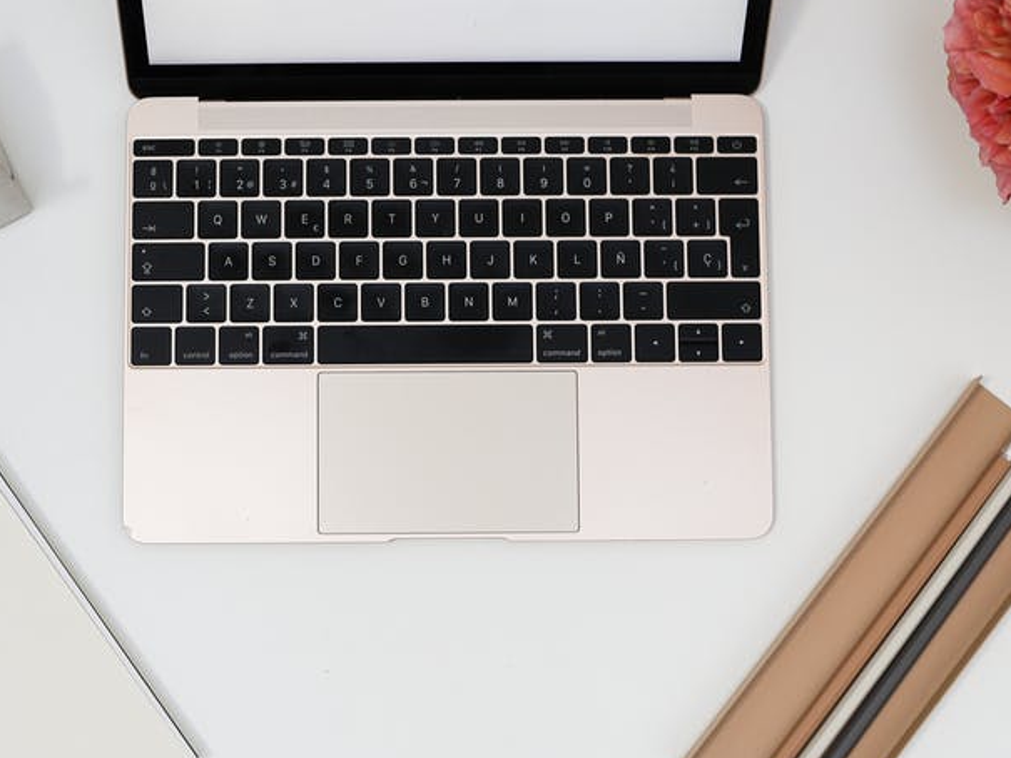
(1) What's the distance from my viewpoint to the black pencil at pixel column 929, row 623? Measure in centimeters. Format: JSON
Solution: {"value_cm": 70.8}
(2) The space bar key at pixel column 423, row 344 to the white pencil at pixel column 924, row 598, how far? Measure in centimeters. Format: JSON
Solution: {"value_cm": 23.8}
